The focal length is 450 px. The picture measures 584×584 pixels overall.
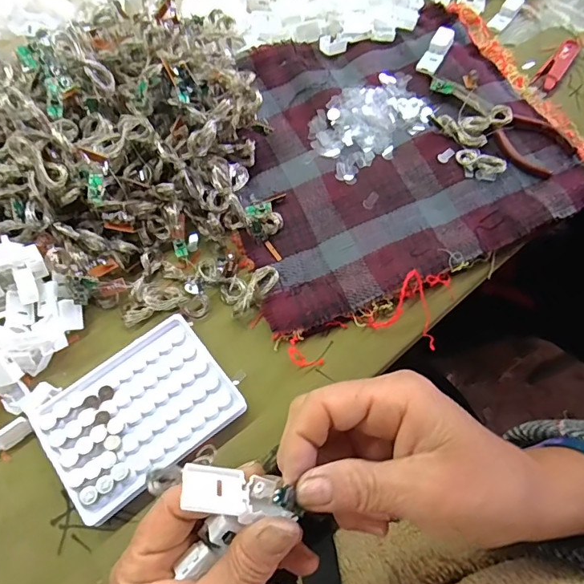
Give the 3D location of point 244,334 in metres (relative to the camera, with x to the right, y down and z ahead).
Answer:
(-0.039, 0.035, 0.370)

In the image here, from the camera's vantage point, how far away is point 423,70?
18.21 inches

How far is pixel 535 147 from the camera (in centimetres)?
42.4

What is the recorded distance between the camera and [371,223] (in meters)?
0.392

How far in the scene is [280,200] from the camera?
40.1 cm

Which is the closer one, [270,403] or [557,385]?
[270,403]

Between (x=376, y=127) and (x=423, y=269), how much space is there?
0.157m

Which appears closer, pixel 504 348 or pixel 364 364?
pixel 364 364

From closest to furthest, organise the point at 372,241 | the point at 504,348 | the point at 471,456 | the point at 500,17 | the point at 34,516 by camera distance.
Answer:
the point at 471,456, the point at 34,516, the point at 372,241, the point at 500,17, the point at 504,348

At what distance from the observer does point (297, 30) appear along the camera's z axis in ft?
1.601

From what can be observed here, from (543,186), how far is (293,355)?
0.886 ft

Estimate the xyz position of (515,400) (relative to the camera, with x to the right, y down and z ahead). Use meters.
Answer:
(0.554, 0.269, 1.102)

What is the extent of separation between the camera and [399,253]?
0.378 metres

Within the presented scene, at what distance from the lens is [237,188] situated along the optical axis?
399mm

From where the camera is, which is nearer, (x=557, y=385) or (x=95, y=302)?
(x=95, y=302)

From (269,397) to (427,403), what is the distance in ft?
0.558

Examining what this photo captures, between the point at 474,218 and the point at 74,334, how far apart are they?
1.154 feet

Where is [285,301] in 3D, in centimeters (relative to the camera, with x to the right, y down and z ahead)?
(-0.5, 0.8, 36.3)

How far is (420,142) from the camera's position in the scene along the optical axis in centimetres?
42.7

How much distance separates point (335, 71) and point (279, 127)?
9.0cm

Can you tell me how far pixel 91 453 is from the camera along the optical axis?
31.4 cm

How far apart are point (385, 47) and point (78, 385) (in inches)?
17.47

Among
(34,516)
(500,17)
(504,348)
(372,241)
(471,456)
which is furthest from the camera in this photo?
(504,348)
